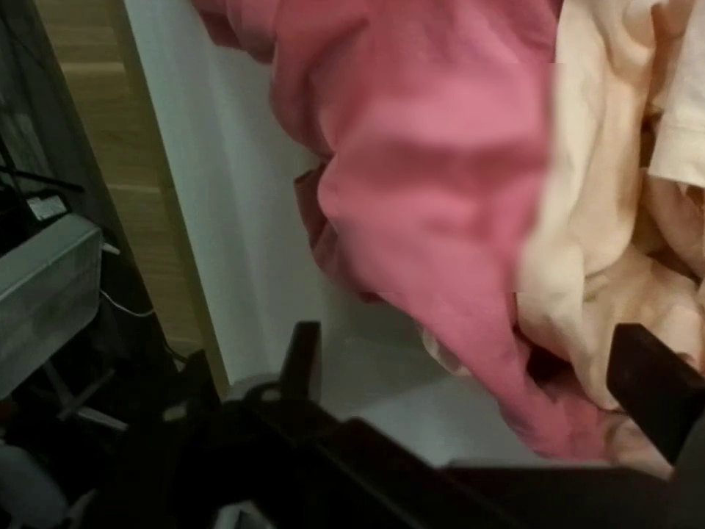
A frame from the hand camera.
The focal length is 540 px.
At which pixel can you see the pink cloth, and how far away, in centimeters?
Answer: <421, 168>, 20.9 cm
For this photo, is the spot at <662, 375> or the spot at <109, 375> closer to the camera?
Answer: The spot at <662, 375>.
